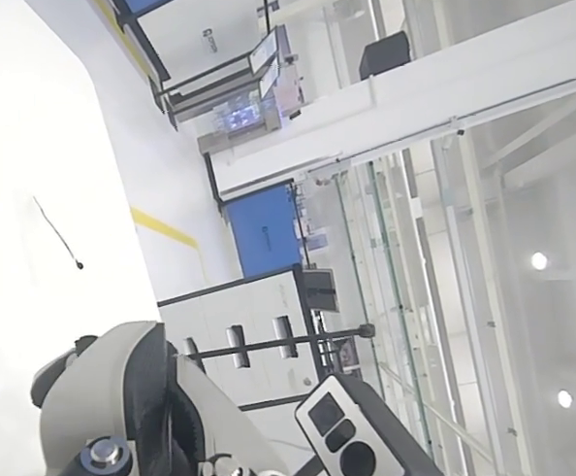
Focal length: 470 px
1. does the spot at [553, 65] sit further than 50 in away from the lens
yes
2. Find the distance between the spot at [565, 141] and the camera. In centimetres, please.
367.8 cm
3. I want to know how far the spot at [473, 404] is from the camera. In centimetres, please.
461.7 cm
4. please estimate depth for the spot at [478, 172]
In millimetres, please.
4340 mm
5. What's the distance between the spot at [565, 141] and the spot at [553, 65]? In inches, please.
34.7 in
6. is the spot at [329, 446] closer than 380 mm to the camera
yes
